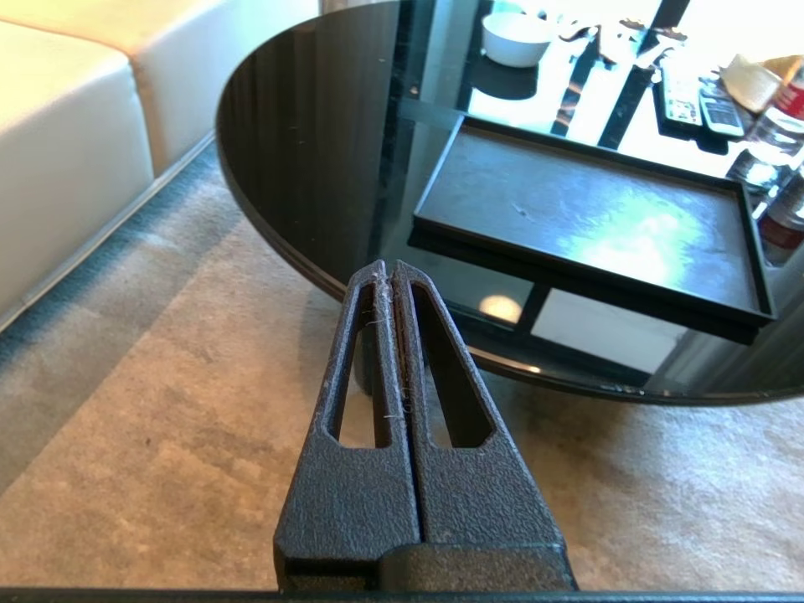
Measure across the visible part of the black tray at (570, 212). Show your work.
Real span ≈ 36.0 cm
Edge pixels: (433, 172), (763, 270)
Apparent span = √((763 - 433)² + (270 - 172)²) = 344 px
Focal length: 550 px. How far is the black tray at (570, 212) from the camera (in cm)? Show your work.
Depth = focal length · real span / apparent span = 550 · 36.0 / 344 = 57.6 cm
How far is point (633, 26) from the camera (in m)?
1.049
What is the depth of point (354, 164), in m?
0.660
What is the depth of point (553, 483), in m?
0.864
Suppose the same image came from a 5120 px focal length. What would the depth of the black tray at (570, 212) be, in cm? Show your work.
Depth = focal length · real span / apparent span = 5120 · 36.0 / 344 = 535.8 cm
